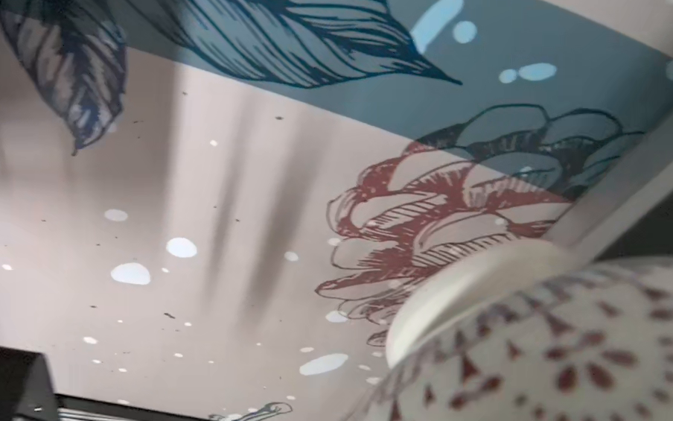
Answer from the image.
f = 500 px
Along the camera's viewing axis, pixel x=196, y=369 is 52 centimetres out.
Looking at pixel x=604, y=148 and pixel x=622, y=36, what sits nearer the lens is pixel x=622, y=36.
The depth of pixel x=67, y=36 is 25 centimetres.
Pixel x=182, y=283 sits 41 centimetres from the camera.
The estimated depth of pixel x=373, y=49 from the camera is 25 centimetres.
